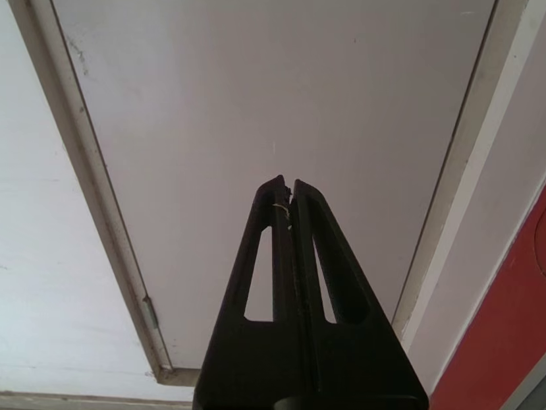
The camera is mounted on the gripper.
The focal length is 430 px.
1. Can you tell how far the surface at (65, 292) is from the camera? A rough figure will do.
32in.
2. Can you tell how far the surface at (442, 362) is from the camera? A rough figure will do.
36in.
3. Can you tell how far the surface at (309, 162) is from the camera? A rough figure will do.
25in.
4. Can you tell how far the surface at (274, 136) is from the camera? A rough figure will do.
23in.
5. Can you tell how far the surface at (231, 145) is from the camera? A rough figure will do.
24in.
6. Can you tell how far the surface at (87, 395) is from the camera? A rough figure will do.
44in.
